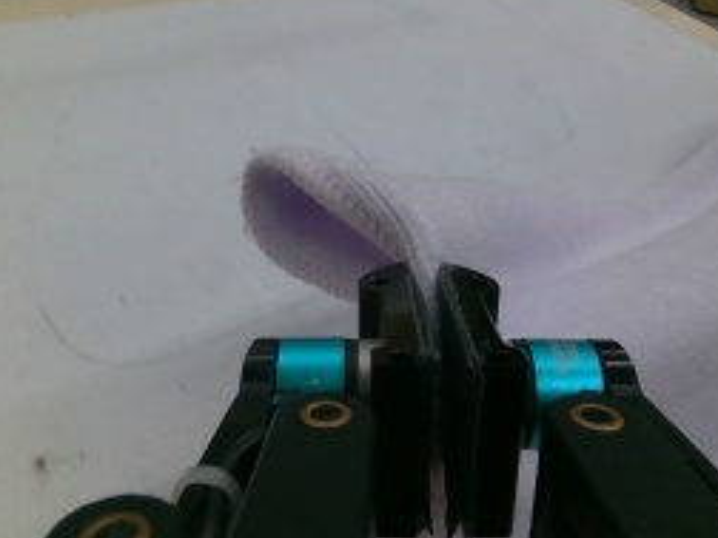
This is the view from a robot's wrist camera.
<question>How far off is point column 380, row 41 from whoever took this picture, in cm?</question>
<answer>36.8</answer>
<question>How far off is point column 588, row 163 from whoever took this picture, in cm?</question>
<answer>31.2</answer>
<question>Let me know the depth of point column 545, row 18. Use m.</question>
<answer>0.439</answer>
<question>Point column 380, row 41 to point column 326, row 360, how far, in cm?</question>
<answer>32.0</answer>
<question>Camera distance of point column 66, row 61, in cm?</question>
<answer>30.0</answer>
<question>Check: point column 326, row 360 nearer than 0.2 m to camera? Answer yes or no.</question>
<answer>yes</answer>
